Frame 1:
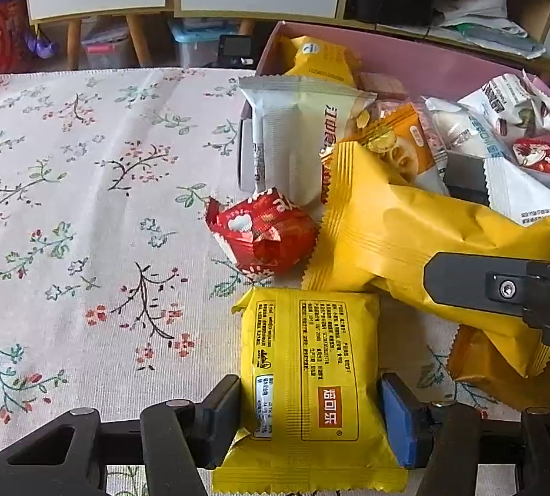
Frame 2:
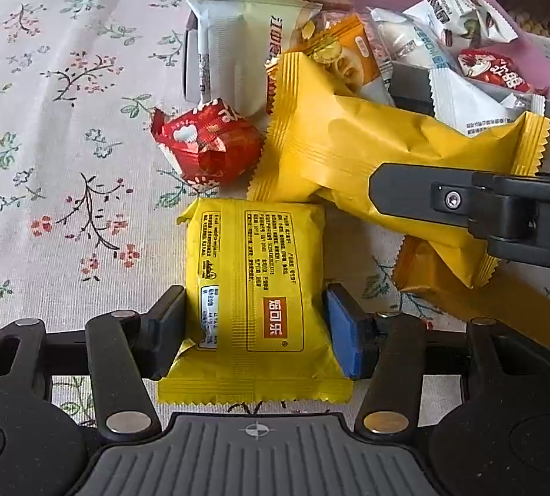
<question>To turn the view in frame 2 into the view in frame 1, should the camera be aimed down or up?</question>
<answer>up</answer>
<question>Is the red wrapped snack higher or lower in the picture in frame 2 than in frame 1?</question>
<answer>higher</answer>
